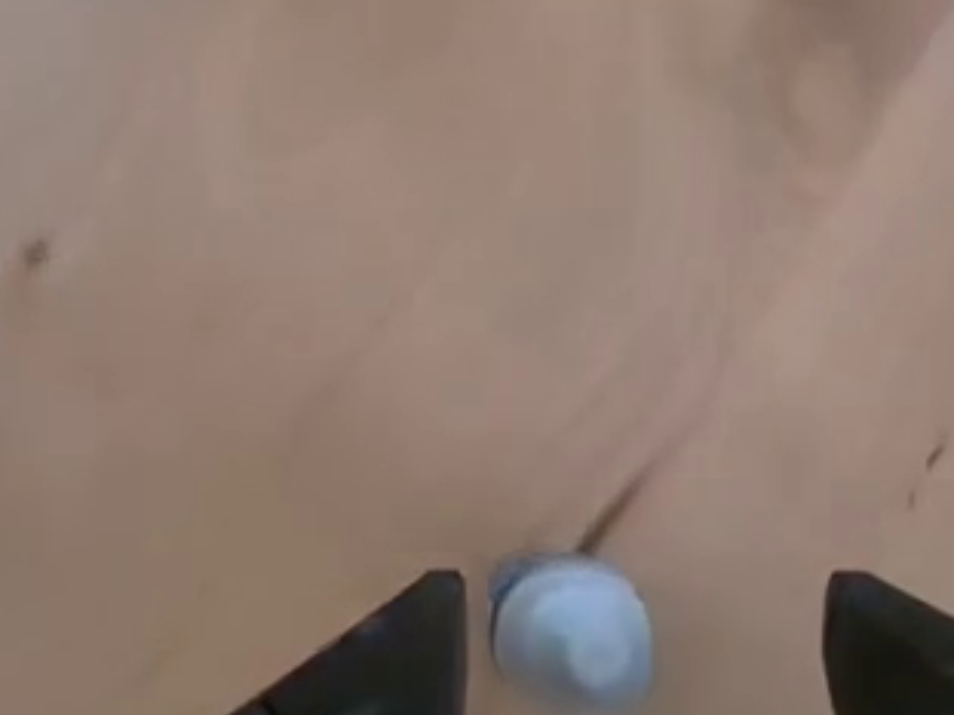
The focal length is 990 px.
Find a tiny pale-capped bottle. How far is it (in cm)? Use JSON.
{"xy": [569, 627], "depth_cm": 11.8}
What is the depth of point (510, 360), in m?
0.142
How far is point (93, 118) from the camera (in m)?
0.138
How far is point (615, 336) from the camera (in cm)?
14.4
